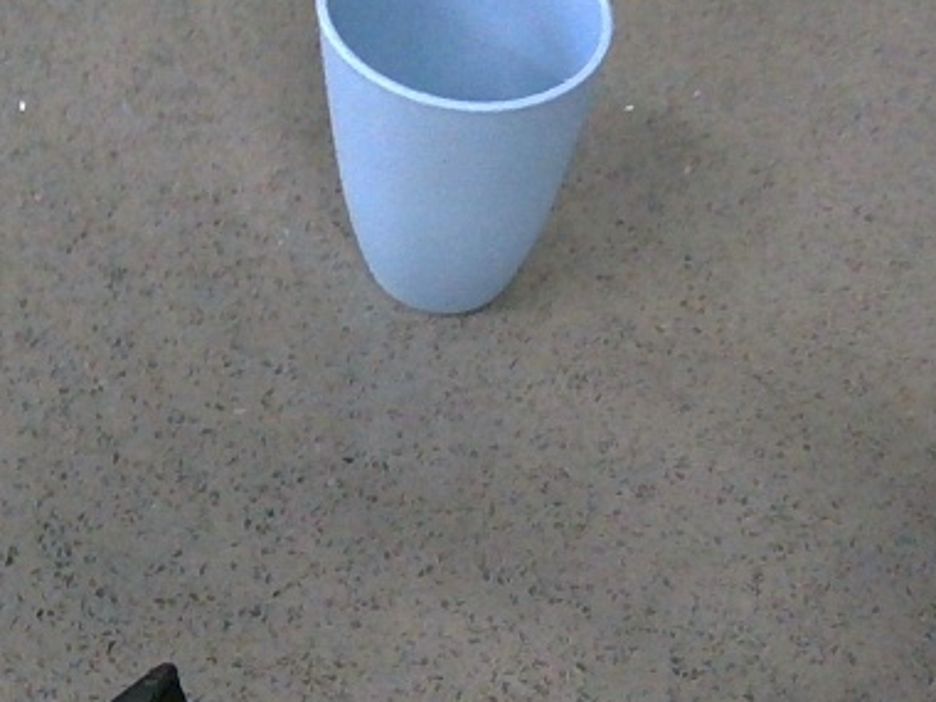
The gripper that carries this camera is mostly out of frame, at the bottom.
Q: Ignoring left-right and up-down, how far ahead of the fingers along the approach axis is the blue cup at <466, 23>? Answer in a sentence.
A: In the gripper's forward direction, the gap from the tips to the blue cup at <466, 23> measures 0.247m.
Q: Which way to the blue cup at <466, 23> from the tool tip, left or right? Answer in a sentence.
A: The blue cup at <466, 23> lies to the gripper's left.
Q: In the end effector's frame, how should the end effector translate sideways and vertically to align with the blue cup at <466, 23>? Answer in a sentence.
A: In the tool frame, pointing the fingers straight at the blue cup at <466, 23> calls for a shift of 0.017m to the left and 0.044m up.
